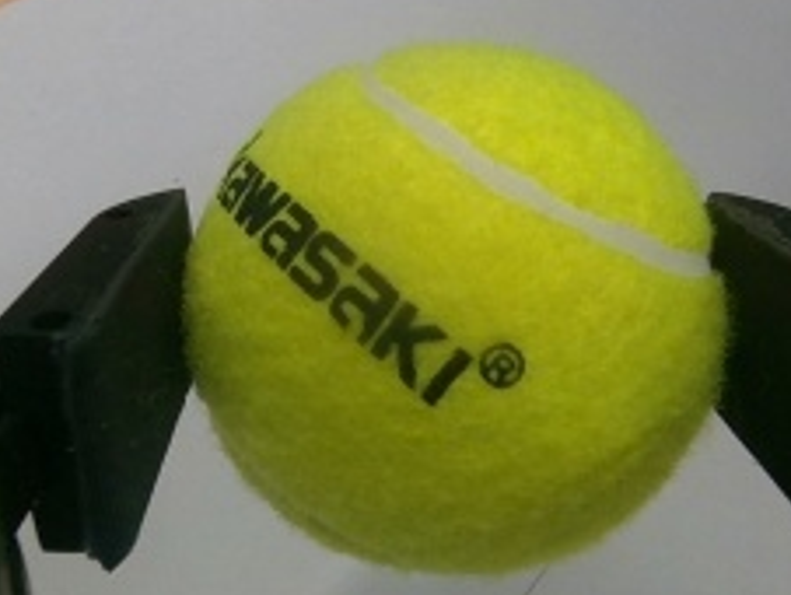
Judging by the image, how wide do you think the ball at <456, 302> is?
Probably around 68 millimetres.
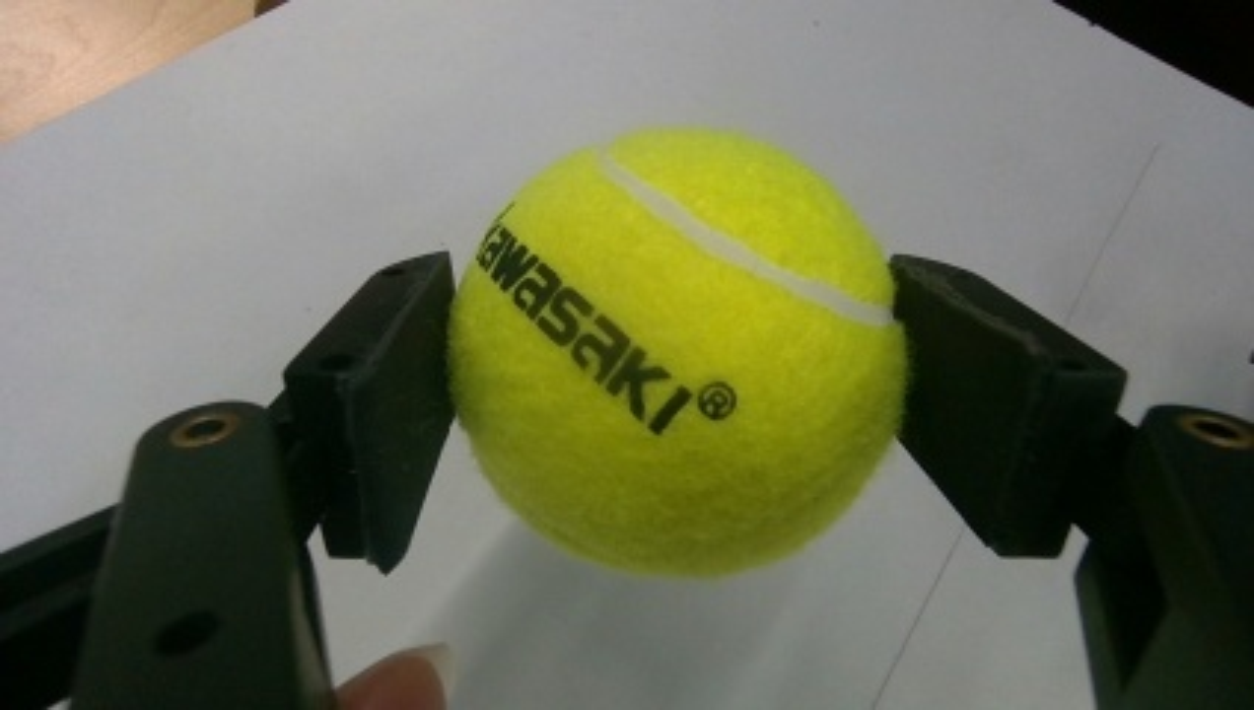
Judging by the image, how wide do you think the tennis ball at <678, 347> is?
Probably around 65 millimetres.
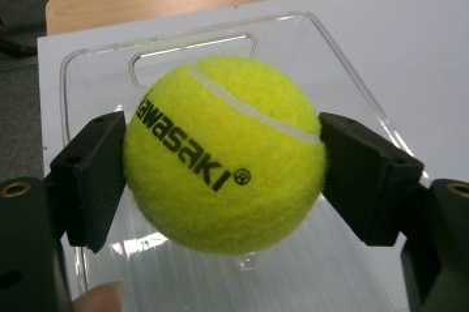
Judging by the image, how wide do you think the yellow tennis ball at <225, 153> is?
Probably around 67 millimetres.
